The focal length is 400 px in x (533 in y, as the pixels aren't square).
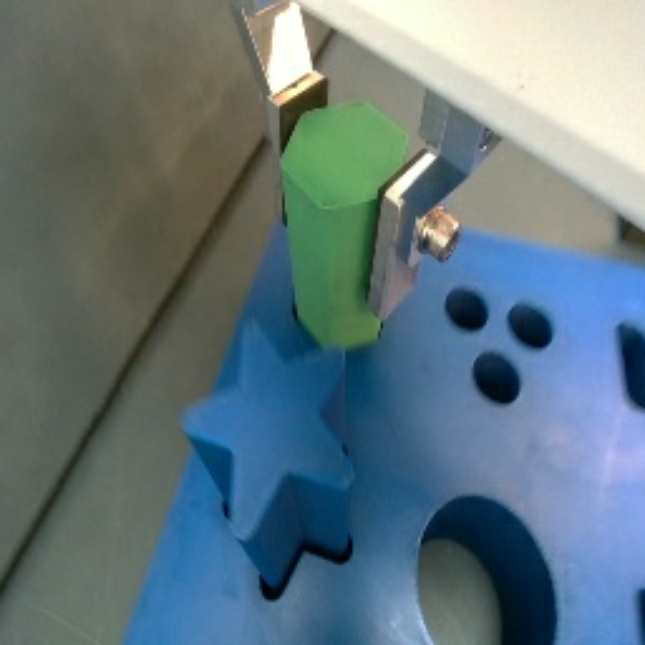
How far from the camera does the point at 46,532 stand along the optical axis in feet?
0.616

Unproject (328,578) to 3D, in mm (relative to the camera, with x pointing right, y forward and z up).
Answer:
(5, 130, -63)

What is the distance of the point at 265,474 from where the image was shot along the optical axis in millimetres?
96

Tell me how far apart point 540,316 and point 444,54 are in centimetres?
13.2

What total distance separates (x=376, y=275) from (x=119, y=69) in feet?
0.637

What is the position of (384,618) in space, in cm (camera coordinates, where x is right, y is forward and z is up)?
(2.2, 12.4, -7.0)

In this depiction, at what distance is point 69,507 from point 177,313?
0.095 metres

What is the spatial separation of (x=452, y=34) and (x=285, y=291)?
0.400ft

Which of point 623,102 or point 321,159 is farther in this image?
point 321,159

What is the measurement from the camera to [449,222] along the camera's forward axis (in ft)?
0.384

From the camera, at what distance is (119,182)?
8.83 inches

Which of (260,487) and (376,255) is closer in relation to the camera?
(260,487)

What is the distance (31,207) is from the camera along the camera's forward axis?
19.4 centimetres

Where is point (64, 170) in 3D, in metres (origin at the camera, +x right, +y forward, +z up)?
(-0.132, 0.205, 0.061)

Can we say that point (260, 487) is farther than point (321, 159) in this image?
No

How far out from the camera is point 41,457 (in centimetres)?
18.8

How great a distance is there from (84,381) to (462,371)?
0.186 meters

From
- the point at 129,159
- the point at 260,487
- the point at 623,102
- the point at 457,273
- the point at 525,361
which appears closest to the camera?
the point at 623,102

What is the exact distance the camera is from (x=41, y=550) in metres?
0.185

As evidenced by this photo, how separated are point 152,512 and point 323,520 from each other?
0.384 ft

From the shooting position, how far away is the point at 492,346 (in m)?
0.165

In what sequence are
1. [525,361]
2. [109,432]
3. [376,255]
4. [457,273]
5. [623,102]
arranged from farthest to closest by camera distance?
[109,432] → [457,273] → [525,361] → [376,255] → [623,102]

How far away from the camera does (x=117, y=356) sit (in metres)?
0.216
